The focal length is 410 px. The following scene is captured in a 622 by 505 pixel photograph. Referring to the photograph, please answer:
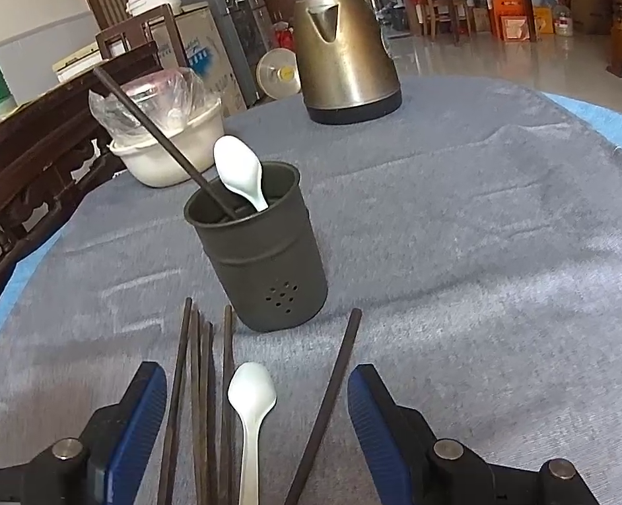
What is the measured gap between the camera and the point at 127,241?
1.490 feet

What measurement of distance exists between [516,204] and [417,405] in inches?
8.72

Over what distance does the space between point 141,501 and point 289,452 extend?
98 mm

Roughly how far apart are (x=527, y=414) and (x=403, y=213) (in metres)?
0.219

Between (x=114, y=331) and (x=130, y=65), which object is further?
(x=130, y=65)

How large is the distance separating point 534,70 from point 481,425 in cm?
306.6

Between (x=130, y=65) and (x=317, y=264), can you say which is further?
(x=130, y=65)

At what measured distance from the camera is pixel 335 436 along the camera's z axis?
0.216m

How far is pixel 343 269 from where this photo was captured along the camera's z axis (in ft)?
1.078

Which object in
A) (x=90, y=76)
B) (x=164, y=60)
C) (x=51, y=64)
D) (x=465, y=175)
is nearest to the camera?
(x=465, y=175)

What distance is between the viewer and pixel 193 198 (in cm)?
27.1

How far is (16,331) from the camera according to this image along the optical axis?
1.167 feet

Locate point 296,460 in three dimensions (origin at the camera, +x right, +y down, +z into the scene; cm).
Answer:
(-0.5, 11.7, 20.8)

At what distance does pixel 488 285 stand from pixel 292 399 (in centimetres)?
15.9

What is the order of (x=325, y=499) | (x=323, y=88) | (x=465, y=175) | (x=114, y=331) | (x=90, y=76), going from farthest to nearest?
(x=90, y=76) > (x=323, y=88) > (x=465, y=175) > (x=114, y=331) > (x=325, y=499)

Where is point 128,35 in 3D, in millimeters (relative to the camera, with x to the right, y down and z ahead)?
(-731, -923, 1398)

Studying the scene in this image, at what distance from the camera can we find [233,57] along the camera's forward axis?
2579 mm

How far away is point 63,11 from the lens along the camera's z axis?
1.685 m

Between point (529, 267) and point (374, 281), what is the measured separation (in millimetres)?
123

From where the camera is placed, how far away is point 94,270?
16.50 inches

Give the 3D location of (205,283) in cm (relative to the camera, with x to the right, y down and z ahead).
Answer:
(-9.4, 2.8, 35.4)

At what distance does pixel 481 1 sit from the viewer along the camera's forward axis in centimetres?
333.3

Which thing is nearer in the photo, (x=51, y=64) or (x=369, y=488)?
(x=369, y=488)
